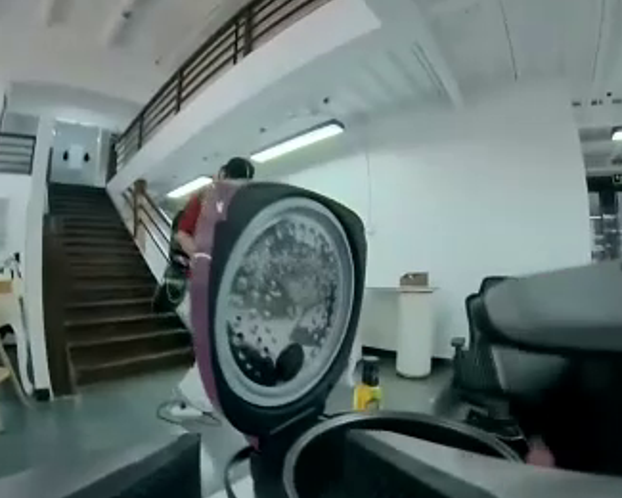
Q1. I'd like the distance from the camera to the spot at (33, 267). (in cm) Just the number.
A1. 138.4

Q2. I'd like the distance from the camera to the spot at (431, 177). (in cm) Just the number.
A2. 262.0

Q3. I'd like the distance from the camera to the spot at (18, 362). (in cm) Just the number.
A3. 129.4

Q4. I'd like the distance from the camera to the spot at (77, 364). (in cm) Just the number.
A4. 168.6

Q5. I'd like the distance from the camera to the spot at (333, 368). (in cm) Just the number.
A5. 36.8

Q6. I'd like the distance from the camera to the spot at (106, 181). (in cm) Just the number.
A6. 473.1

